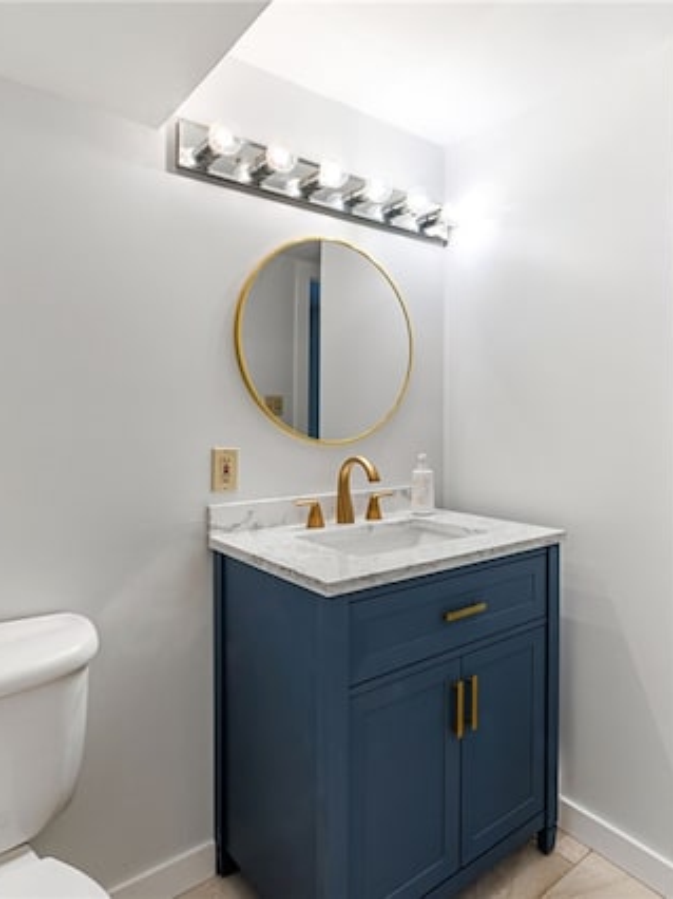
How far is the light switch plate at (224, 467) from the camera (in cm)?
167.2
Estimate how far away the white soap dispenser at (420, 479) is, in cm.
195.8
